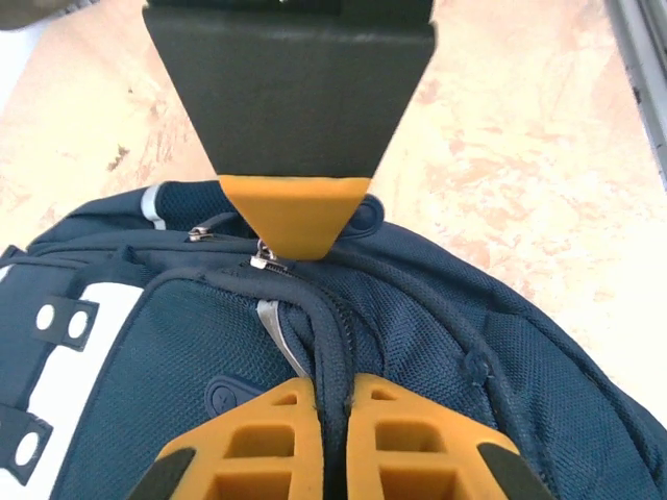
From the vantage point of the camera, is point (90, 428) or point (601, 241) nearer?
point (90, 428)

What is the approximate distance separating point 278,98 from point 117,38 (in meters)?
0.577

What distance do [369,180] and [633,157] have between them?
0.694 ft

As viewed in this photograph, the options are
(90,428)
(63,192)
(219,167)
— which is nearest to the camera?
(219,167)

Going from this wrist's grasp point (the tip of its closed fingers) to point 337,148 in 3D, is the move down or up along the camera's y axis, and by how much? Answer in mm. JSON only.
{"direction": "up", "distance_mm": 56}

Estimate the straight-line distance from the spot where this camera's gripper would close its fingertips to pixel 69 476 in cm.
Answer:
12.5

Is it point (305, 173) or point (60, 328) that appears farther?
point (60, 328)

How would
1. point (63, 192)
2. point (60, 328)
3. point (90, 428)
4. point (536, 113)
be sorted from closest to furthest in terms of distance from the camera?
point (90, 428) → point (60, 328) → point (536, 113) → point (63, 192)

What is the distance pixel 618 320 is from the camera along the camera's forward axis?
7.78 inches

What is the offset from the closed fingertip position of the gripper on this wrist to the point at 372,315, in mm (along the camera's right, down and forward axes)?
(13, -13, 35)

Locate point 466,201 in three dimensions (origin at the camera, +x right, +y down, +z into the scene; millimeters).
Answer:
(85, -29, 253)

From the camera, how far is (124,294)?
186mm

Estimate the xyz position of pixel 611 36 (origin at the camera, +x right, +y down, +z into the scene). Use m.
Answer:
(0.187, -0.139, 0.266)

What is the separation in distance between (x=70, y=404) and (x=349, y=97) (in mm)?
179

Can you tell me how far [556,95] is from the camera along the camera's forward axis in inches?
10.33

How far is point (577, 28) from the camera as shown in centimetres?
27.8

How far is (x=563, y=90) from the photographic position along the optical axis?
0.859ft

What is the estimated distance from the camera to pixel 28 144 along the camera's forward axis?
0.492m

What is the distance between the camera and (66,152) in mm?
453

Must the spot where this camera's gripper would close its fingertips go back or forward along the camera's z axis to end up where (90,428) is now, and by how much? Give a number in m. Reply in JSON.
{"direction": "forward", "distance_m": 0.061}

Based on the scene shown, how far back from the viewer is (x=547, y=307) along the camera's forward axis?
0.211 metres

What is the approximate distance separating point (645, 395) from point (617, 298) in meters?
0.046

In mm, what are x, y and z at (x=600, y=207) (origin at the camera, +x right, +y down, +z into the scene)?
(150, -22, 222)

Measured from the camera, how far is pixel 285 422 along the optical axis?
0.071 m

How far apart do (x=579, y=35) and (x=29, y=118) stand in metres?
0.613

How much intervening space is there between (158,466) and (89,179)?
43.1cm

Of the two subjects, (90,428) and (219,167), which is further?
(90,428)
